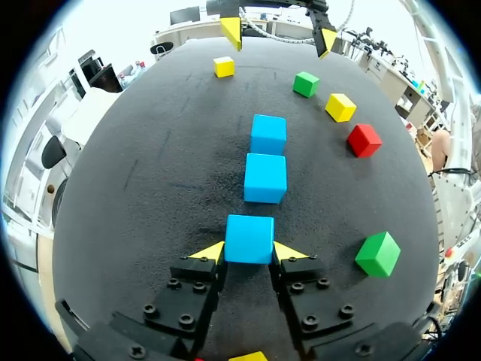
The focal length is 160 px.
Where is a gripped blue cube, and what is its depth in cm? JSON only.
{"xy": [249, 235], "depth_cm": 9.4}
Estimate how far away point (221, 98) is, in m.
0.20
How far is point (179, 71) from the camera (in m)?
0.26
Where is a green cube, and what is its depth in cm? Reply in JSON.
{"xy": [306, 83], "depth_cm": 19.1}
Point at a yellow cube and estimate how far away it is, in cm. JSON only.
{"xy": [341, 108], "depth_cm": 16.9}
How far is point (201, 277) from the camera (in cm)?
6.8
